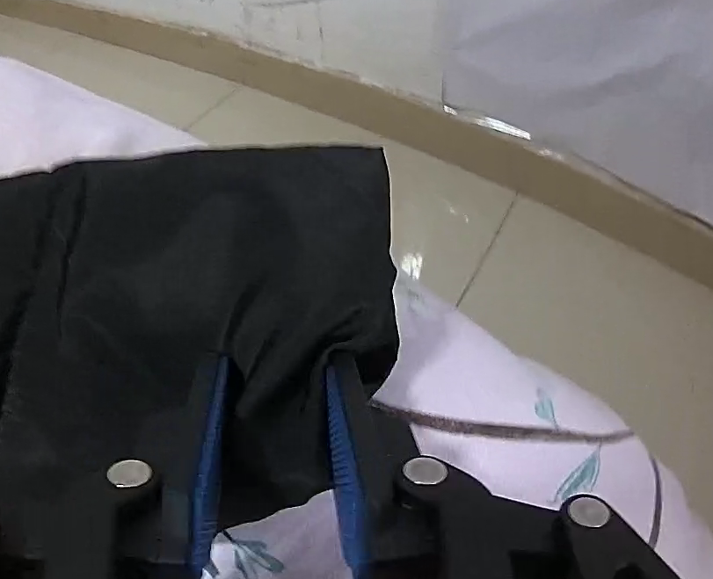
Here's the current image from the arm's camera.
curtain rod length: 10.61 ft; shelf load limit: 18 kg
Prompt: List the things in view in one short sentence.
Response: A black cloth, a pale bedspread with a leaf pattern, a tiled floor, a wall and a gripper with blue-lined jaws are in view.

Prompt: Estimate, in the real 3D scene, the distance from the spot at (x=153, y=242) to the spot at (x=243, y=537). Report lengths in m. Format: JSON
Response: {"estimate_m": 0.087}

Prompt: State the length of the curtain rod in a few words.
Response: 10.61 ft

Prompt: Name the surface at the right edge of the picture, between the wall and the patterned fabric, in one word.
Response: Floor

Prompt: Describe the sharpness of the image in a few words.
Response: Slightly soft and grainy

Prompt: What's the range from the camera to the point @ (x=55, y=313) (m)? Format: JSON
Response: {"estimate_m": 0.144}

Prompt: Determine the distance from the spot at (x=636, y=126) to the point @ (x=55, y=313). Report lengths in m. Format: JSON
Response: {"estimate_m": 0.765}

